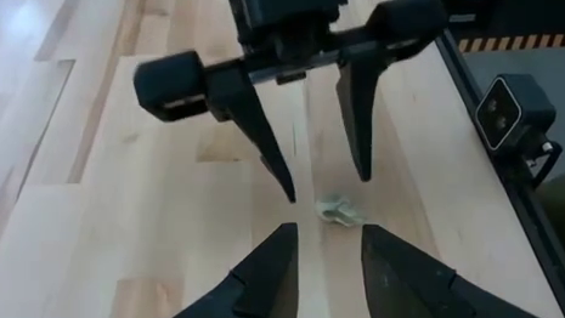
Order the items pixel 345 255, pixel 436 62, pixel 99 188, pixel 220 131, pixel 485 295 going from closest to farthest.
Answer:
1. pixel 485 295
2. pixel 345 255
3. pixel 99 188
4. pixel 220 131
5. pixel 436 62

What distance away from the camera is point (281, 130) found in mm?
329

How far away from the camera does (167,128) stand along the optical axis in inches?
13.22

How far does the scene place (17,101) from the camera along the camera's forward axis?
36.3 cm

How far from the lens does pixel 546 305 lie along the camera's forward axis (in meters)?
0.231

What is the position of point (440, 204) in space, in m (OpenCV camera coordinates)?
(0.114, 0.033, 0.279)

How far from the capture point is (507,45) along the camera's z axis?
66.01 inches

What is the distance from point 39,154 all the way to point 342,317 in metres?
0.267

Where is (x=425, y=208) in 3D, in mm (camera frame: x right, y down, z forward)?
(103, 35, 277)

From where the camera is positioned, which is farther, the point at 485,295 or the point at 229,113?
the point at 229,113

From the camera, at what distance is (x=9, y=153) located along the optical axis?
0.324m

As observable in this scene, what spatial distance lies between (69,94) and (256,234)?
9.08 inches

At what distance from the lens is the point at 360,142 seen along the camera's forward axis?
0.794 ft

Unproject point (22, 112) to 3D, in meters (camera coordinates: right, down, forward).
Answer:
(-0.230, -0.041, 0.355)

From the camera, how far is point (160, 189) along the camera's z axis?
11.66 inches

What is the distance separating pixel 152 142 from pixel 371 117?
183mm

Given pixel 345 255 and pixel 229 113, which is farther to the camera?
pixel 345 255

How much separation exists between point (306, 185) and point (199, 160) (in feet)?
0.285

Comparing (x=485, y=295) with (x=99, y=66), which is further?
(x=99, y=66)

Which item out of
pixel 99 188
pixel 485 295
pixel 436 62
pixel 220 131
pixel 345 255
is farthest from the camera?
pixel 436 62

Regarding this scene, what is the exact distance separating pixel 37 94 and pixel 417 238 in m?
0.353

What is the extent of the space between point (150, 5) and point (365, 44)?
0.314 metres

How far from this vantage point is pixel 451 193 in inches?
11.18
